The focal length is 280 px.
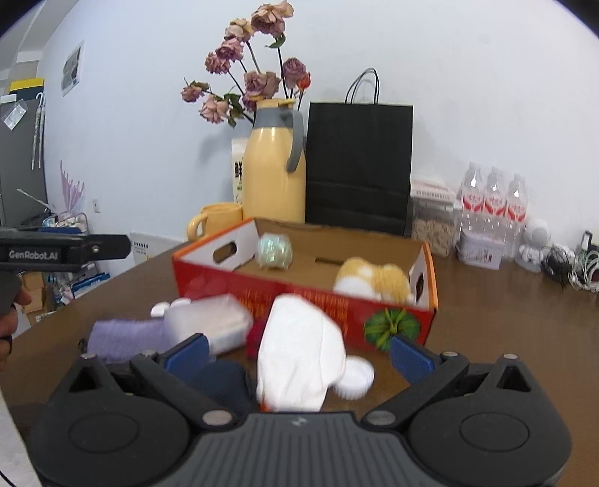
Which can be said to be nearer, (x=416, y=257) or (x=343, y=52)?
(x=416, y=257)

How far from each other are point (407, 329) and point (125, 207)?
1398mm

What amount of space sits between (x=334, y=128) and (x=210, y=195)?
1.737 ft

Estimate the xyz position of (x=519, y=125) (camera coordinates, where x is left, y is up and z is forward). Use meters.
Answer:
(-0.558, 0.369, 0.471)

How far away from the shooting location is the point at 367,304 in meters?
0.267

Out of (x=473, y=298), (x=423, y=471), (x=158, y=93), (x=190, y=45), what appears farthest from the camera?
(x=158, y=93)

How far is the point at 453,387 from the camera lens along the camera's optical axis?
0.072 meters

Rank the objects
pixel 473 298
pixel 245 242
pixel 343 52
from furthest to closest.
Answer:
pixel 343 52, pixel 245 242, pixel 473 298

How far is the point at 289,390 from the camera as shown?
0.225 metres

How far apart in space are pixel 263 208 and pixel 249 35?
446mm

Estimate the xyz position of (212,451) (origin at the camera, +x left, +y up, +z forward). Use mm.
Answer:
(17, -36, 44)

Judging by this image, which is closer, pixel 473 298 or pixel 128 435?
pixel 128 435

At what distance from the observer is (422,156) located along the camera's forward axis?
0.622m

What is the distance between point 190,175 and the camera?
0.941 metres

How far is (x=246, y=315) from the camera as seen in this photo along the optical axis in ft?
0.957

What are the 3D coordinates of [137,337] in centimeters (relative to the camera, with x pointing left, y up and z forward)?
(18.2, -7.5, 26.6)

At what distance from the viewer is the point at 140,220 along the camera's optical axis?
115.3 cm

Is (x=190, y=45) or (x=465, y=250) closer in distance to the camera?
(x=465, y=250)

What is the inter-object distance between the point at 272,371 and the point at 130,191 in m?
1.275

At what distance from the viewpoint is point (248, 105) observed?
0.552m

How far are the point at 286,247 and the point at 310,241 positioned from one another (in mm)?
68

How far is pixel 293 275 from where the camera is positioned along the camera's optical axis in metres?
0.469

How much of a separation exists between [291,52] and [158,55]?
642 millimetres
